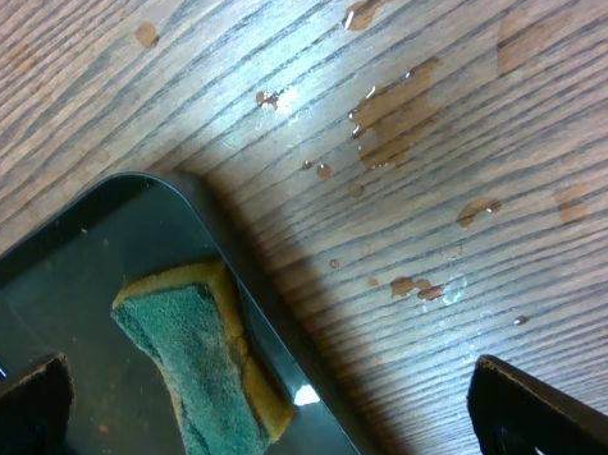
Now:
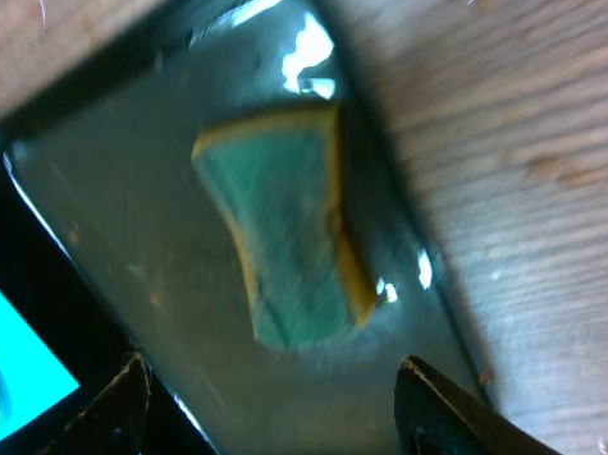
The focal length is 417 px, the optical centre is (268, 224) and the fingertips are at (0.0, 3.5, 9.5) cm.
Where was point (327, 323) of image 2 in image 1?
[242, 441]
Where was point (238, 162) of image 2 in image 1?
[148, 311]
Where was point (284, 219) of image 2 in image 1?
[191, 353]
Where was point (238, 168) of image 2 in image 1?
[148, 315]
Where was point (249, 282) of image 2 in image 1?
[176, 408]
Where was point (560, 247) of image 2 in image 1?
[438, 347]
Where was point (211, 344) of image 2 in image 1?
out of view
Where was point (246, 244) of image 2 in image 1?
[168, 376]
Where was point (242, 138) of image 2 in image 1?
[148, 292]
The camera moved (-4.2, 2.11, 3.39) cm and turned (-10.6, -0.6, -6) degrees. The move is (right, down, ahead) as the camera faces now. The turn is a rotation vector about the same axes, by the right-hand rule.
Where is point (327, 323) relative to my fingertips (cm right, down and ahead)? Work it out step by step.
Match in image 1: (242, 441)
Lens distortion: small
Without the rotation = (242, 441) rotated by (10.6, 0.6, 6) degrees = (231, 347)
Parallax in x = 231 − 327 = -96 px
Pixels from centre = 231 − 268 = -37 px
Depth = (focal length × move right − pixels from centre × move ahead) ÷ parallax = (417 × (-4.2) − (-37) × 3.39) ÷ (-96) = (-1751.4 − (-125.43)) ÷ (-96) = -1625.97 ÷ (-96) = 16.9 cm
Right of the camera = (x − centre x) × depth ÷ focal length = (327 − 268) × 16.9 ÷ 417 = 2.4 cm
Down from the camera = (y − centre y) × depth ÷ focal length = (323 − 224) × 16.9 ÷ 417 = 4.0 cm
Offset = (right, down, depth) − fingertips = (2.4, 4.0, 16.9) − (0.0, 3.5, 9.5) = (2.4, 0.5, 7.4) cm
Between the fingers? no
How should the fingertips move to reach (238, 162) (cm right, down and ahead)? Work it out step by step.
Match in image 1: (148, 311)
Lens distortion: small
Without the rotation = (148, 311) rotated by (10.6, 0.6, 6) degrees = (151, 220)
Parallax in x = 151 − 238 = -87 px
Pixels from centre = 151 − 268 = -117 px
Depth = (focal length × move right − pixels from centre × move ahead) ÷ parallax = (417 × (-4.2) − (-117) × 3.39) ÷ (-87) = (-1751.4 − (-396.63)) ÷ (-87) = -1354.77 ÷ (-87) = 15.6 cm
Right of the camera = (x − centre x) × depth ÷ focal length = (238 − 268) × 15.6 ÷ 417 = -1.1 cm
Down from the camera = (y − centre y) × depth ÷ focal length = (162 − 224) × 15.6 ÷ 417 = -2.3 cm
Offset = (right, down, depth) − fingertips = (-1.1, -2.3, 15.6) − (0.0, 3.5, 9.5) = (-1.1, -5.8, 6.1) cm
Between the fingers? no
